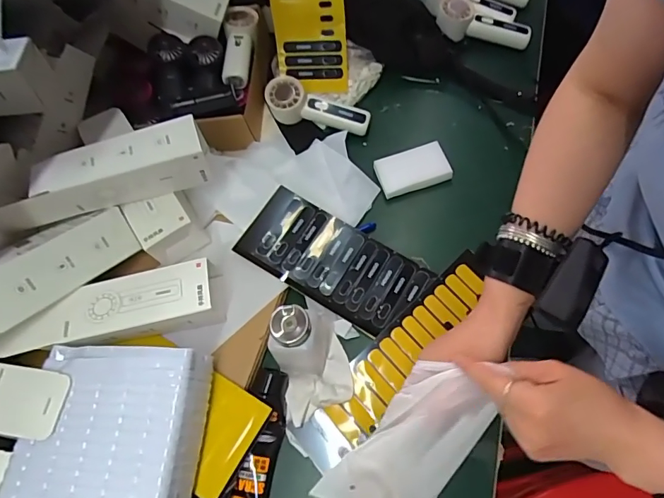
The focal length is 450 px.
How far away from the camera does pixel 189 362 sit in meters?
0.47

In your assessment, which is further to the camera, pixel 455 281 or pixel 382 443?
pixel 455 281

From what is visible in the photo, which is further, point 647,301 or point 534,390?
point 647,301

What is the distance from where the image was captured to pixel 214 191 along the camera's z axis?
0.61 m

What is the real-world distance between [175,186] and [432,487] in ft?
1.44

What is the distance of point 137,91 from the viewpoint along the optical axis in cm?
70.9

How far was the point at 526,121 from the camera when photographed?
679 mm

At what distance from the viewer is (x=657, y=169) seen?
258 mm

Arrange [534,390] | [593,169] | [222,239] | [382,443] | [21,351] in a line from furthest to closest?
[222,239]
[21,351]
[382,443]
[593,169]
[534,390]

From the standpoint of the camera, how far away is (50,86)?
1.947ft

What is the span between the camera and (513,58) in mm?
721

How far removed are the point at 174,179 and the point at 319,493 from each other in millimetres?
384

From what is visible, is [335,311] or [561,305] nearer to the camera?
[561,305]

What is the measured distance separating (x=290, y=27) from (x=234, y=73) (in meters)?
0.11

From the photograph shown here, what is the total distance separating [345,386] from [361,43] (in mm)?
510

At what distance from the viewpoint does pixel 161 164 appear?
0.53 meters

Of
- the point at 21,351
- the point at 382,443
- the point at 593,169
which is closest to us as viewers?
the point at 593,169

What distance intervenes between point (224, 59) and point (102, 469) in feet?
1.81

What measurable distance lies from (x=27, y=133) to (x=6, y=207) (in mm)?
152

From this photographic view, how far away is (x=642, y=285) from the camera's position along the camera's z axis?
37.2 centimetres

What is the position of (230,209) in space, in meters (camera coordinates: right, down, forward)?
(-0.136, -0.055, 0.621)

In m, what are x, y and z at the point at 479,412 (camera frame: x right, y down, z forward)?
(0.124, 0.136, 0.371)

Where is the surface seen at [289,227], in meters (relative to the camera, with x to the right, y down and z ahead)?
(-0.054, -0.030, 0.606)
